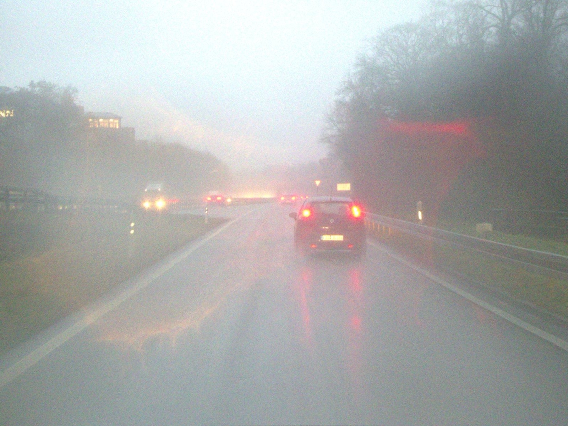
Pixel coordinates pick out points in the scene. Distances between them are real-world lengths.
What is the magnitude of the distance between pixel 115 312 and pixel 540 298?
5828 millimetres

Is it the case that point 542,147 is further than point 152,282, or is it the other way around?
point 542,147

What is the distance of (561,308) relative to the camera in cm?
1560

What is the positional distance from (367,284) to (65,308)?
1218 cm

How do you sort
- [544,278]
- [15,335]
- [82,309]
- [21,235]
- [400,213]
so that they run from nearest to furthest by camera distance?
[15,335]
[82,309]
[544,278]
[400,213]
[21,235]

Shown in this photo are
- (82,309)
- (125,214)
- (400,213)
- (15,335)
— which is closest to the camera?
(15,335)

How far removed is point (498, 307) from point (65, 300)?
6.05 metres

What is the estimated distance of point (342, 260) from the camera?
2738 centimetres

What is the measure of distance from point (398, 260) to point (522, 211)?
55.7 feet

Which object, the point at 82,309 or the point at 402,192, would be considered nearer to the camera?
the point at 82,309

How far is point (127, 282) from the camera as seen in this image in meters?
20.2

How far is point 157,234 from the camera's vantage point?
27.2 meters

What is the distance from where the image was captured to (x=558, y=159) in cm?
4300

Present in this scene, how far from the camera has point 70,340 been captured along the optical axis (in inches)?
494

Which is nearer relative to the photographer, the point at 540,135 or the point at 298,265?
the point at 298,265

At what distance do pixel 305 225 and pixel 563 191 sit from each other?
16363 millimetres

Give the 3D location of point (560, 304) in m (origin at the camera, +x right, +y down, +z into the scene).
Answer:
(3.59, 1.18, 15.76)

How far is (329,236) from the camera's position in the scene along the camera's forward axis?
27.4 meters

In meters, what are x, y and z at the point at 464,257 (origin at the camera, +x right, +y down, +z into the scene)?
(3.86, 0.94, 25.94)

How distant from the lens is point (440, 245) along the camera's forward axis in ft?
98.7

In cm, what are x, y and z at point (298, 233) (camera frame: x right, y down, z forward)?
(31, 46, 2736)

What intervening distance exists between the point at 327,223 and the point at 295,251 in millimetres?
969

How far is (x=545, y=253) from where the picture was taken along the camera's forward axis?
76.4 ft
